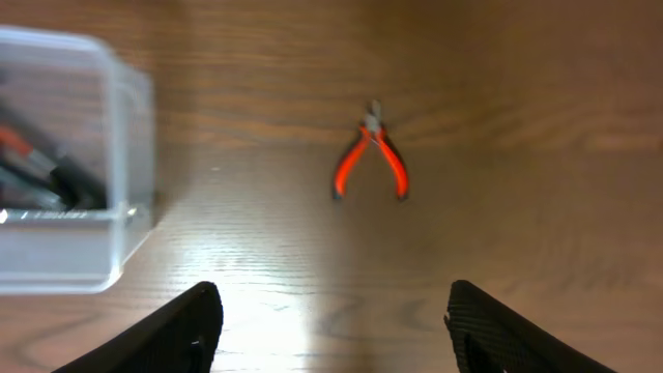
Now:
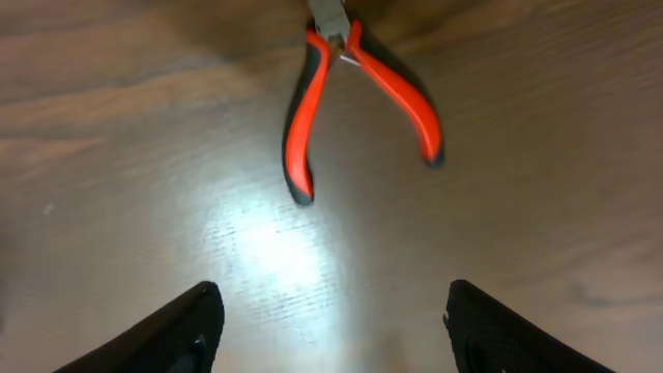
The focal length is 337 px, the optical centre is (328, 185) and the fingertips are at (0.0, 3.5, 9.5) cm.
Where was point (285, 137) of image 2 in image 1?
[337, 167]
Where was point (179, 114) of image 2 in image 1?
[295, 144]
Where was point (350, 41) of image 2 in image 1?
[378, 135]
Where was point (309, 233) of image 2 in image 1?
[331, 219]
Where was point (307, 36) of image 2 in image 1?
[359, 127]
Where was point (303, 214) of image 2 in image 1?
[332, 207]
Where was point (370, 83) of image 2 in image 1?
[381, 154]
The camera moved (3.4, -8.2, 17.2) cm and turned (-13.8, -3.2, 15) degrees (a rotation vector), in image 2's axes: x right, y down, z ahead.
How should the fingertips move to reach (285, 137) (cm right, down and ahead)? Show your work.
Same point in image 1: (337, 167)
Lens distortion: small
Corrected for the turn = (337, 167) rotated by (13.8, 3.2, -15) degrees = (340, 79)
Disparity in y = 79 − 137 = -58 px
Pixels from centre = 79 − 185 = -106 px
Depth = (focal length × move down − pixels from centre × move ahead) / disparity = (337 × (-8.2) − (-106) × 17.2) / (-58) = (-2763.4 − (-1823.2)) / (-58) = -940.2 / (-58) = 16.2 cm
Right of the camera = (x − centre x) × depth / focal length = (285 − 328) × 16.2 / 337 = -2.1 cm
Down from the camera = (y − centre y) × depth / focal length = (137 − 185) × 16.2 / 337 = -2.3 cm
Offset = (right, down, depth) − fingertips = (-2.1, -2.3, 16.2) − (0.0, 3.5, 9.5) = (-2.1, -5.8, 6.7) cm
Would the fingertips close on that exact spot? no
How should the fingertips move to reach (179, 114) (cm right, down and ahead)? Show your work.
Same point in image 1: (295, 144)
Lens distortion: small
Corrected for the turn = (295, 144) rotated by (13.8, 3.2, -15) degrees = (291, 67)
Disparity in x = 291 − 179 = 112 px
Pixels from centre = 291 − 328 = -37 px
Depth = (focal length × move right − pixels from centre × move ahead) / disparity = (337 × 3.4 − (-37) × 17.2) / 112 = (1145.8 − (-636.4)) / 112 = 1782.2 / 112 = 15.9 cm
Right of the camera = (x − centre x) × depth / focal length = (179 − 328) × 15.9 / 337 = -7.0 cm
Down from the camera = (y − centre y) × depth / focal length = (114 − 185) × 15.9 / 337 = -3.3 cm
Offset = (right, down, depth) − fingertips = (-7.0, -3.3, 15.9) − (0.0, 3.5, 9.5) = (-7.0, -6.8, 6.4) cm
Would the fingertips close on that exact spot? no
